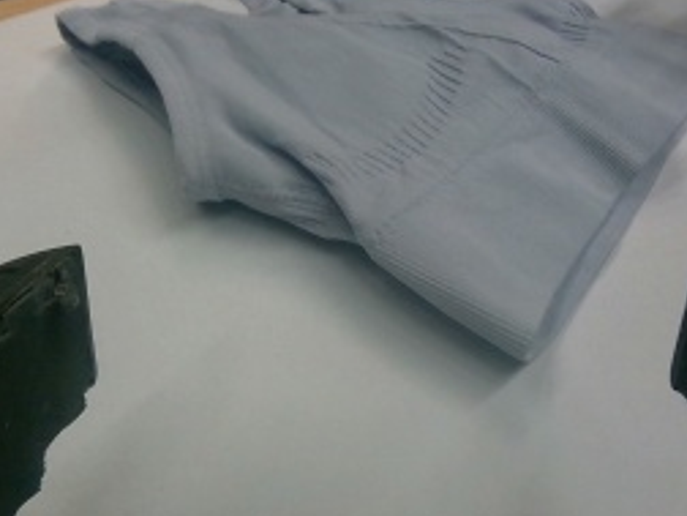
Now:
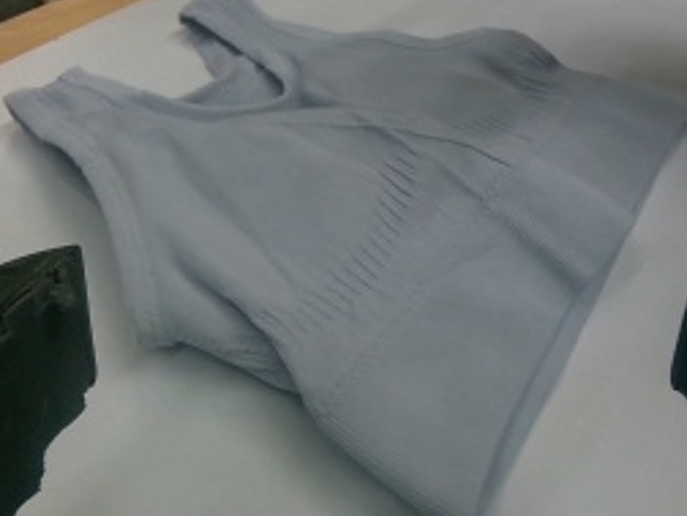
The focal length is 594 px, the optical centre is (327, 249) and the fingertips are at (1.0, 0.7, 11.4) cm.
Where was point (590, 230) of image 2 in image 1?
[641, 121]
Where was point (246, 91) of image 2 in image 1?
[292, 14]
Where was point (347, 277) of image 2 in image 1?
[397, 143]
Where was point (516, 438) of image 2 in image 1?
[572, 297]
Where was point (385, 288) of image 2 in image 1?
[436, 154]
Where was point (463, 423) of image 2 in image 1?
[519, 267]
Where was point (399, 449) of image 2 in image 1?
[457, 273]
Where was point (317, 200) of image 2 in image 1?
[366, 81]
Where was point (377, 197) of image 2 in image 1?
[425, 83]
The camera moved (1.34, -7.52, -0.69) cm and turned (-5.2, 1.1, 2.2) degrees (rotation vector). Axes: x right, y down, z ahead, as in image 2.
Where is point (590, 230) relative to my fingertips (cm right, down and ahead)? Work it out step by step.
Same point in image 1: (641, 121)
Lens distortion: small
With the camera's turn undone = (641, 121) rotated by (5.2, -1.1, -2.2) degrees = (628, 53)
Parallax in y = 53 − 230 = -177 px
Pixels from centre = 53 − 249 = -196 px
Depth = (focal length × move down − pixels from centre × move ahead) ÷ parallax = (594 × (-7.52) − (-196) × (-0.69)) ÷ (-177) = (-4466.88 − 135.24) ÷ (-177) = -4602.12 ÷ (-177) = 26.0 cm
Right of the camera = (x − centre x) × depth ÷ focal length = (590 − 327) × 26.0 ÷ 594 = 11.5 cm
Down from the camera = (y − centre y) × depth ÷ focal length = (230 − 249) × 26.0 ÷ 594 = -0.8 cm
Offset = (right, down, depth) − fingertips = (11.5, -0.8, 26.0) − (1.0, 0.7, 11.4) = (10.5, -1.5, 14.6) cm
Between the fingers? no
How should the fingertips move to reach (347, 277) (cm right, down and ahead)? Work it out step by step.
Same point in image 1: (397, 143)
Lens distortion: small
With the camera's turn undone = (397, 143) rotated by (5.2, -1.1, -2.2) degrees = (382, 84)
Parallax in y = 84 − 277 = -193 px
Pixels from centre = 84 − 249 = -165 px
Depth = (focal length × move down − pixels from centre × move ahead) ÷ parallax = (594 × (-7.52) − (-165) × (-0.69)) ÷ (-193) = (-4466.88 − 113.85) ÷ (-193) = -4580.73 ÷ (-193) = 23.7 cm
Right of the camera = (x − centre x) × depth ÷ focal length = (347 − 327) × 23.7 ÷ 594 = 0.8 cm
Down from the camera = (y − centre y) × depth ÷ focal length = (277 − 249) × 23.7 ÷ 594 = 1.1 cm
Offset = (right, down, depth) − fingertips = (0.8, 1.1, 23.7) − (1.0, 0.7, 11.4) = (-0.2, 0.4, 12.3) cm
Between the fingers? no
